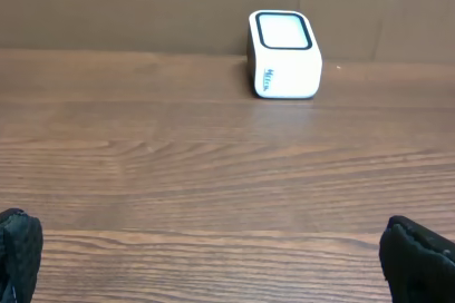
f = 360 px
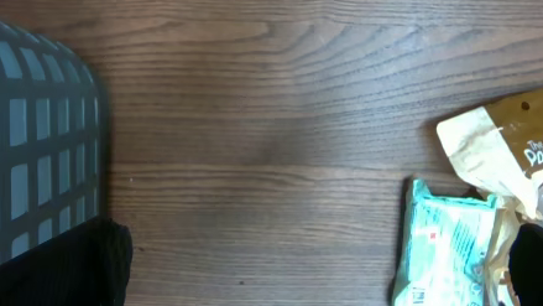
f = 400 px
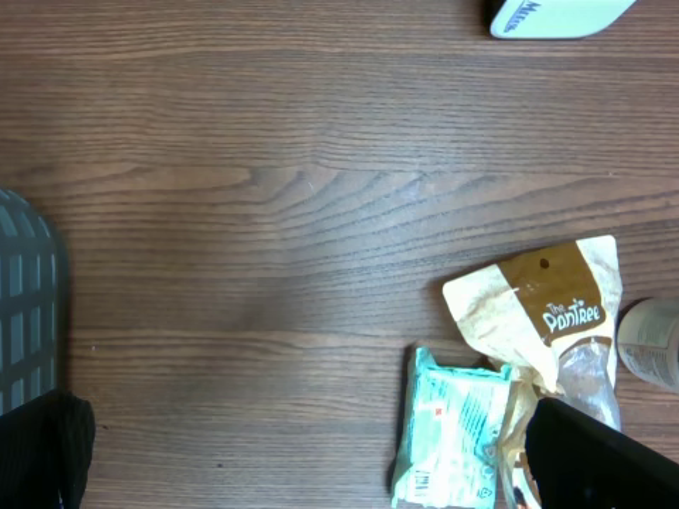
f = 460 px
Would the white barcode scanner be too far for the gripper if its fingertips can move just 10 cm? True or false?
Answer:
true
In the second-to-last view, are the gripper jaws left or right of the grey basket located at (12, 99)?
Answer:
right
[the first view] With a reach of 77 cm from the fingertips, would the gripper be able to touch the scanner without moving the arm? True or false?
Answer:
true
